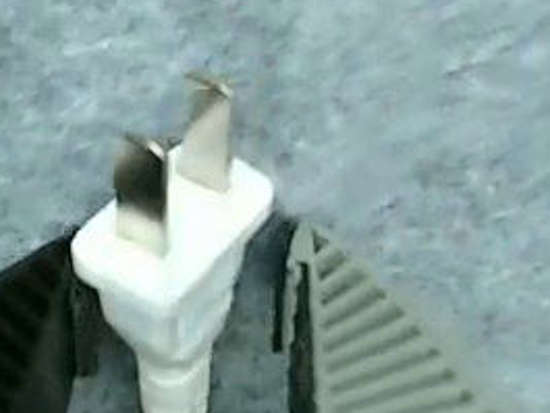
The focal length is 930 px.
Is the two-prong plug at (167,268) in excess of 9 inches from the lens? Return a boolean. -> False
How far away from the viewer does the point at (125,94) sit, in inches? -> 4.2 inches
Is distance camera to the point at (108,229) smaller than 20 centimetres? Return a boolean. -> True
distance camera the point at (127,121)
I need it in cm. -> 10.9 centimetres
